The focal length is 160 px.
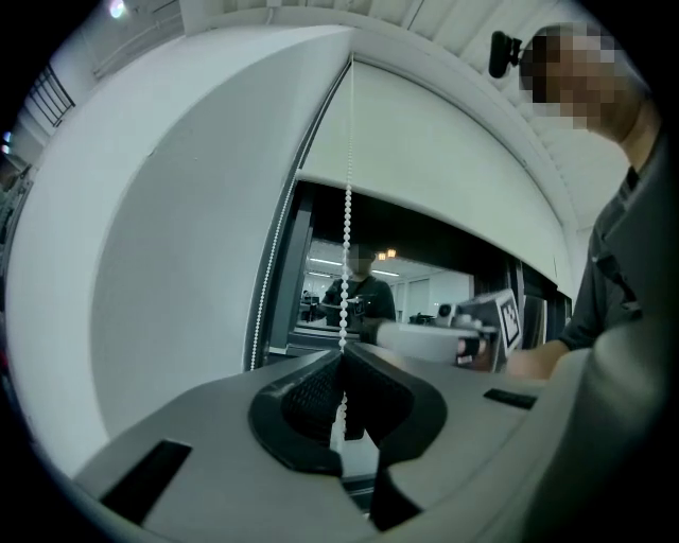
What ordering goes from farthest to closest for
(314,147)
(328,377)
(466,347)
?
(314,147) > (466,347) > (328,377)

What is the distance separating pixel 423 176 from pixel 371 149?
5.87 inches

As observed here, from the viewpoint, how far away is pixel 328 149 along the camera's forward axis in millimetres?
308

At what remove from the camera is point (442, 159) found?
38.7 centimetres

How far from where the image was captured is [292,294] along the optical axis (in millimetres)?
294

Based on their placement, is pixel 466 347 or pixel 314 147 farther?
pixel 314 147

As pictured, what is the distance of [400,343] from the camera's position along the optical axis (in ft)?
0.403

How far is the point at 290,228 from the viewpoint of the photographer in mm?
314

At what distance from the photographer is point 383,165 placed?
326mm

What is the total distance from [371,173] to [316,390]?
376mm

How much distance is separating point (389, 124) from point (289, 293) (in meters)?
0.550

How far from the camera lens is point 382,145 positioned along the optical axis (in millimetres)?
342

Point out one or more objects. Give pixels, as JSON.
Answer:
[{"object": "chain", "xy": [346, 255]}]

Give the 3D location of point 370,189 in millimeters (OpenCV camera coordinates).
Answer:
(63, -168, 306)

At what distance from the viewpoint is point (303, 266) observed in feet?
1.043

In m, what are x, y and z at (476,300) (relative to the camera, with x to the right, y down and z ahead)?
(0.156, 0.034, 0.148)

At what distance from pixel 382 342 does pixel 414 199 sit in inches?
12.75

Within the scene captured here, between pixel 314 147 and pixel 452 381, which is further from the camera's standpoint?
pixel 314 147
